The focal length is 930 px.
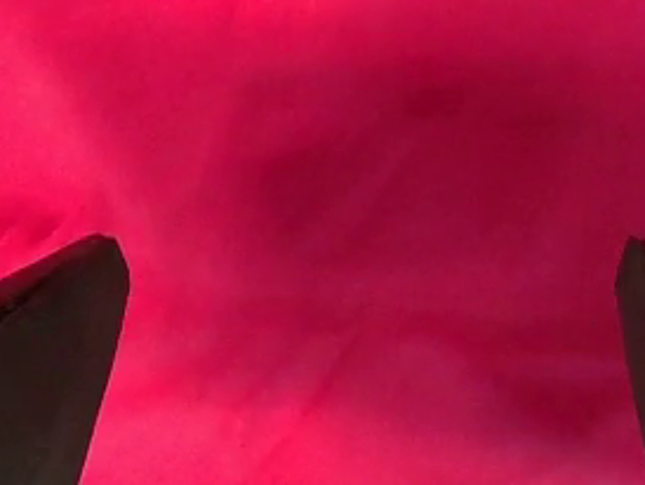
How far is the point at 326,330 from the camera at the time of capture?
0.21 m

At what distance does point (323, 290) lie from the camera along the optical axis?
208 millimetres

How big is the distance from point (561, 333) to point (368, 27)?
0.08 meters

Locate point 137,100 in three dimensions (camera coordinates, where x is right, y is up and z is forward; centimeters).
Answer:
(-3.8, 3.0, 19.6)

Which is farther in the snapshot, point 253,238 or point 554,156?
point 253,238

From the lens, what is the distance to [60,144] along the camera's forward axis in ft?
0.68

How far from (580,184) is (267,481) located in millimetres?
112

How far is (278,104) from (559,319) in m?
0.08

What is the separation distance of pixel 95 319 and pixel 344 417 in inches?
3.79

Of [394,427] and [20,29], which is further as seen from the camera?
[394,427]

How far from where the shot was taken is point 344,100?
18.5 centimetres

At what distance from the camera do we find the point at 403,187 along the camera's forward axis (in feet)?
0.63

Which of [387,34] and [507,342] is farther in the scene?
[507,342]

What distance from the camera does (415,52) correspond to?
0.18 m

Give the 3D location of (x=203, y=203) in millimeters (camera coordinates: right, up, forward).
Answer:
(-25, 9, 204)

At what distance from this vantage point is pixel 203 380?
0.747 feet

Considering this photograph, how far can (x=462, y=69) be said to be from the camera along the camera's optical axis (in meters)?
0.18

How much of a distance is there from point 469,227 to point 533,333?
2.9 centimetres

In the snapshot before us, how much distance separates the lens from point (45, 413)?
4.90 inches

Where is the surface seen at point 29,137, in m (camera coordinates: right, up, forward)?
(-0.064, 0.023, 0.207)

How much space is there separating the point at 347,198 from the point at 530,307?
0.152ft
